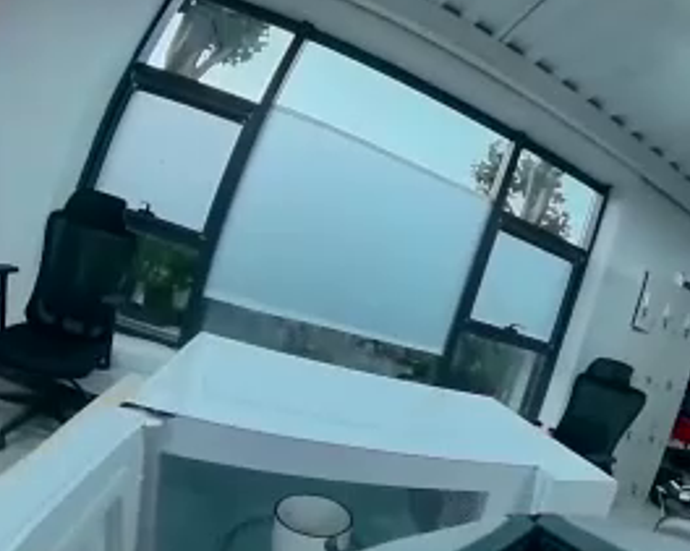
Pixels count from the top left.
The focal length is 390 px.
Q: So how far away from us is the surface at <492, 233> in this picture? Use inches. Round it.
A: 106 inches
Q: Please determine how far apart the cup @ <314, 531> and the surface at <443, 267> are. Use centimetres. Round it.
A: 249 centimetres
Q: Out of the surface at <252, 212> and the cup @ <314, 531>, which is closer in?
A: the cup @ <314, 531>
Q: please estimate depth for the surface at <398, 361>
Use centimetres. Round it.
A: 269 centimetres
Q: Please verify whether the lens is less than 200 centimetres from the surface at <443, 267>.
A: nope
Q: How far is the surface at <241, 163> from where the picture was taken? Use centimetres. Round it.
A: 258 centimetres
